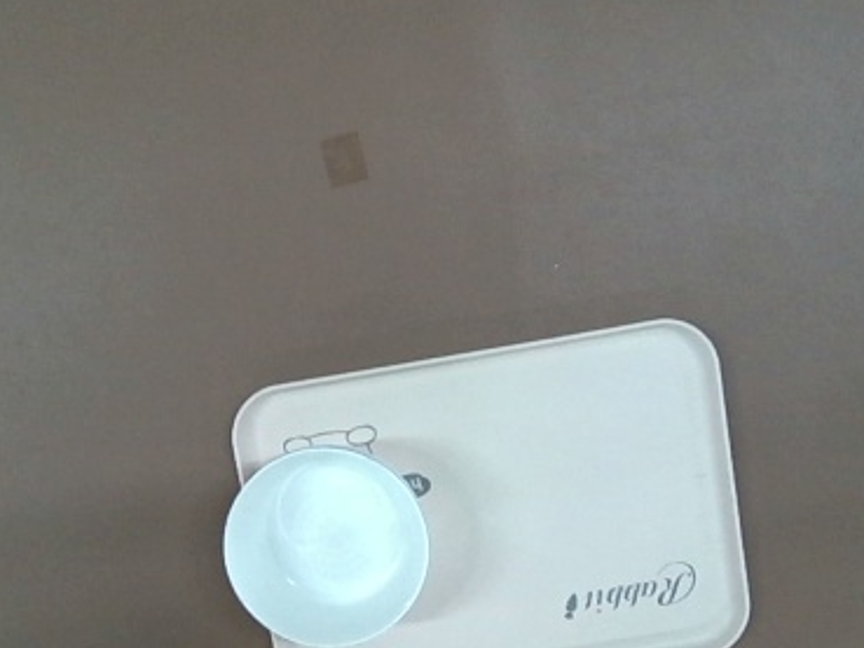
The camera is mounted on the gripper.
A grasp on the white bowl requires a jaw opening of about 0.12 m.
